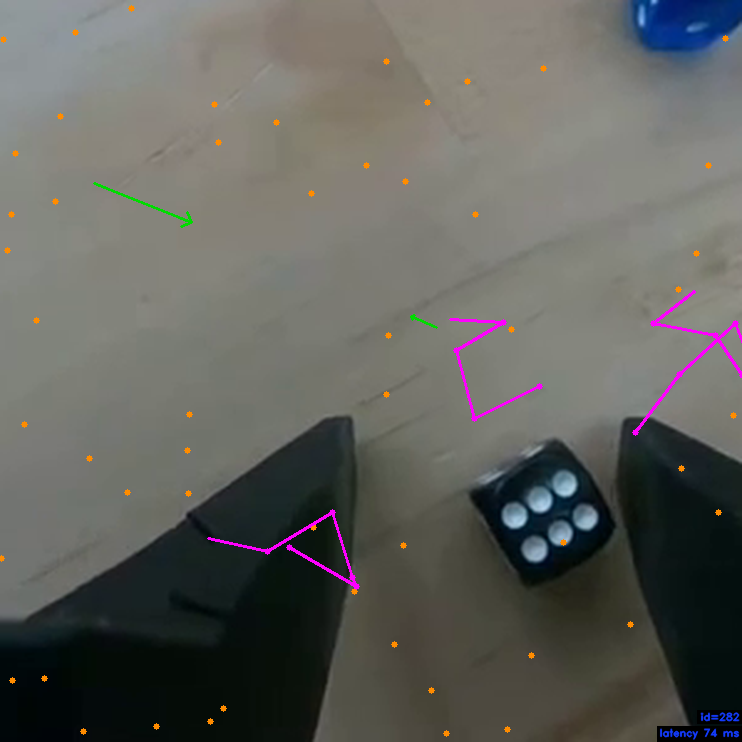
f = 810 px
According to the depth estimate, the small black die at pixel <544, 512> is 10 cm from the camera.
